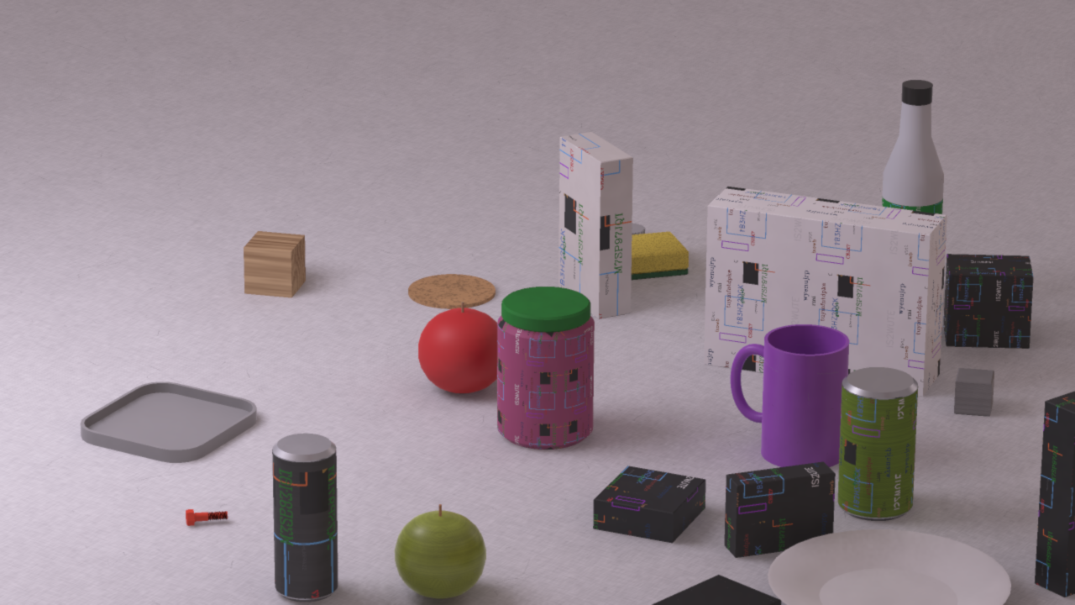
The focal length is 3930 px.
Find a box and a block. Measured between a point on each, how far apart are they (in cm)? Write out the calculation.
Box: pixel (595, 223), depth ≈ 386.1 cm
Block: pixel (973, 391), depth ≈ 365.9 cm
Difference in the image plane ≈ 38.4 cm
Depth difference = 386.1 - 365.9 = 20.2 cm
Distance = sqrt(difference in the image plane^2 + depth difference^2) = sqrt(38.4^2 + 20.2^2) = 43.4 cm
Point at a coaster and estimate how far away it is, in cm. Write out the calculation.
Pixel: (451, 291)
Edges: (408, 291), (495, 291)
Size in the image = 495 - 408 = 87 px
Real size ≈ 8.7 cm
Distance = focal length * real size / size in the image = 3930 * 8.7 / 87 = 393.0 cm
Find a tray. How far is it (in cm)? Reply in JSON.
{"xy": [169, 422], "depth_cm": 363.3}
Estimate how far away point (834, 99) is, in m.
4.540
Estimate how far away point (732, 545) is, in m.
3.373
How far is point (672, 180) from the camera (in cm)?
427.6
